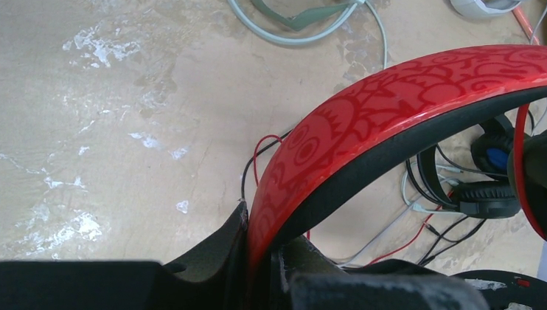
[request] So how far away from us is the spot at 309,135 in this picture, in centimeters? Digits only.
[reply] 9.2
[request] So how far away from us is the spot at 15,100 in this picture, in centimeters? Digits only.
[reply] 34.6
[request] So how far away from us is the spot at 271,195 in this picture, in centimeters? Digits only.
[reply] 9.2
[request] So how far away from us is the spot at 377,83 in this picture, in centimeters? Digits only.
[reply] 8.9
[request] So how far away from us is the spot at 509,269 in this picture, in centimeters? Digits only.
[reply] 65.4
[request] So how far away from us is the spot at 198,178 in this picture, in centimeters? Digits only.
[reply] 41.9
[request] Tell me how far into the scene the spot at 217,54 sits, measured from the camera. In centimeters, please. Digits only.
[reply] 40.8
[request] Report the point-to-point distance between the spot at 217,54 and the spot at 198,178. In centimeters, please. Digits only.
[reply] 16.3
